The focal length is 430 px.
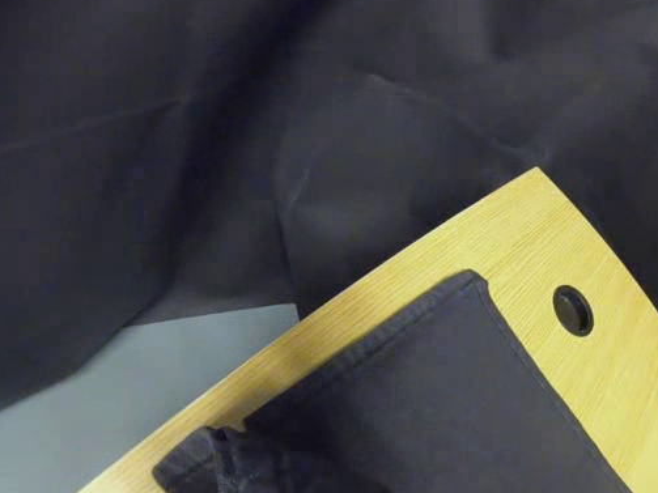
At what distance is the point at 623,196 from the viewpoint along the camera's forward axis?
43.4 cm

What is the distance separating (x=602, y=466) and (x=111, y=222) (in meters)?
0.676

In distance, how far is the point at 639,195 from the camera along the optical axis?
1.356 feet

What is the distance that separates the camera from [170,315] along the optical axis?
91.6 centimetres

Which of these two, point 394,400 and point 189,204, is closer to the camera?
point 394,400

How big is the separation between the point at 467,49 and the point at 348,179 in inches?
12.12

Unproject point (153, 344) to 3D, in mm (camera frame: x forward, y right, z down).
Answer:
(902, -419, 236)

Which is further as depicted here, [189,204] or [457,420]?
[189,204]

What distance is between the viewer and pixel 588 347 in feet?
1.088

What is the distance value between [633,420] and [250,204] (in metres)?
0.695

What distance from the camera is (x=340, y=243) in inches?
30.36

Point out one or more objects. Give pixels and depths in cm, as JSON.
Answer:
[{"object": "wooden table", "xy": [642, 375], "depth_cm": 33.7}]

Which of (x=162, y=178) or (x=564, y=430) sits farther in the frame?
(x=162, y=178)

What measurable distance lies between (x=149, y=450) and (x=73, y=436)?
816 millimetres

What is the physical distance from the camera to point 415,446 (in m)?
0.232

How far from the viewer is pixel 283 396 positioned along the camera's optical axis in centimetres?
22.7

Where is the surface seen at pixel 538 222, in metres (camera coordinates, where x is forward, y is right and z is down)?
(0.412, 0.221, -0.038)

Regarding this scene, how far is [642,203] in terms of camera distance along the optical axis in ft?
1.354
